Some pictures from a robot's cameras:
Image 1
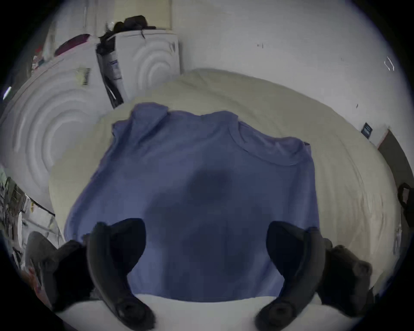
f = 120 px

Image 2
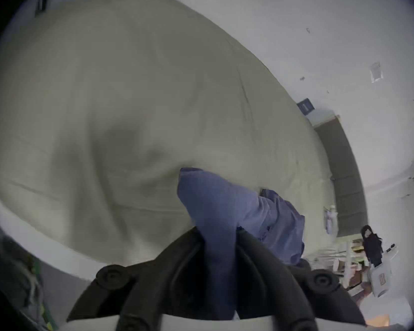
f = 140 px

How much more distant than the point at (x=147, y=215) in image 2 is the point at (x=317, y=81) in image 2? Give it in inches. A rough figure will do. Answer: 26
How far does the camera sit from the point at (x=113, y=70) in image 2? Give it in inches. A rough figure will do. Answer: 6
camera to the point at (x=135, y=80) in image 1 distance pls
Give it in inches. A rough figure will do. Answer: 17
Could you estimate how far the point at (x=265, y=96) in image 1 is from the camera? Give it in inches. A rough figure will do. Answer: 18
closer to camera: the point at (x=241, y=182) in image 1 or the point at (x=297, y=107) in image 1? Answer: point at (x=241, y=182) in image 1
